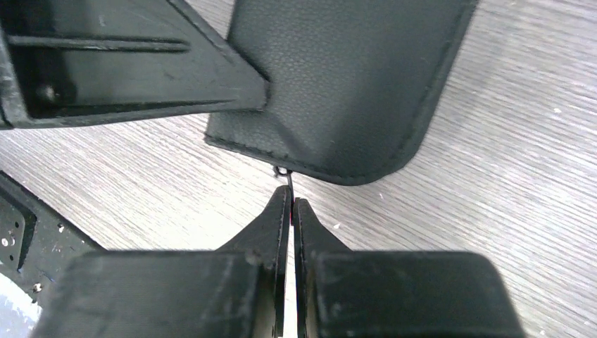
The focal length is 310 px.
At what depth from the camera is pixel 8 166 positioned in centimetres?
29.7

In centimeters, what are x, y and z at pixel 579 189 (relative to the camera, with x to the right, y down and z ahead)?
(12.9, 0.9, 14.0)

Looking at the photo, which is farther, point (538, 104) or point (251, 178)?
point (251, 178)

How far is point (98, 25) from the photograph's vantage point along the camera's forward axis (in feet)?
0.306

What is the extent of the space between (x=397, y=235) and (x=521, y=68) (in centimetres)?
10.2

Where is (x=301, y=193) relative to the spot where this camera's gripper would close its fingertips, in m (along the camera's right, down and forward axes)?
(0.004, -0.002, 0.040)

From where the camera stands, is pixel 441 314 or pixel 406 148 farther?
pixel 406 148

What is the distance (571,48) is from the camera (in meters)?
0.133

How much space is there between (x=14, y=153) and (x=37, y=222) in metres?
0.070

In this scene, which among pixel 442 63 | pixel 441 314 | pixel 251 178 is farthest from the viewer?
pixel 251 178

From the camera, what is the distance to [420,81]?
10.4 centimetres

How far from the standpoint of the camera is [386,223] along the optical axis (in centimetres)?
17.4

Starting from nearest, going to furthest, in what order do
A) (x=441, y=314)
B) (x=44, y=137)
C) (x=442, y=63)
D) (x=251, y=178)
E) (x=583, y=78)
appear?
(x=441, y=314) → (x=442, y=63) → (x=583, y=78) → (x=251, y=178) → (x=44, y=137)

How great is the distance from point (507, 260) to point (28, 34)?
0.213 metres

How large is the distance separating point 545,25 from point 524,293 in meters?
0.129

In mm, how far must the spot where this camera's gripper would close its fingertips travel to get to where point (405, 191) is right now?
64

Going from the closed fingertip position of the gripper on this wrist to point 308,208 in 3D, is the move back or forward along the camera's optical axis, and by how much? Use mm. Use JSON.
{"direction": "back", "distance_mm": 24}

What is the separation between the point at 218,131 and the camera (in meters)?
0.138

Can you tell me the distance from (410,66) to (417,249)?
4.20 inches

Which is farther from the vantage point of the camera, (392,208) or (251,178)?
(251,178)

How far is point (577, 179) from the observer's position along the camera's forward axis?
139mm

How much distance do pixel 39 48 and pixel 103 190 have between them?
0.195 m

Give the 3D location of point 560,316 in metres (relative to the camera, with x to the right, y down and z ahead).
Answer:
(0.129, 0.073, 0.150)

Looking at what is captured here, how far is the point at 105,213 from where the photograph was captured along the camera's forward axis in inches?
10.12

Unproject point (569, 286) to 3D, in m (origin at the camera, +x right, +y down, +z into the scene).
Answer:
(0.131, 0.057, 0.147)

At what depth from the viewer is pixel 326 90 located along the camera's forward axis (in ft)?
0.391

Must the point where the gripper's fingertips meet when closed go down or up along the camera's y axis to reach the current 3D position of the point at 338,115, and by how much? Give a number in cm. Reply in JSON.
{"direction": "up", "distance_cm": 3.8}
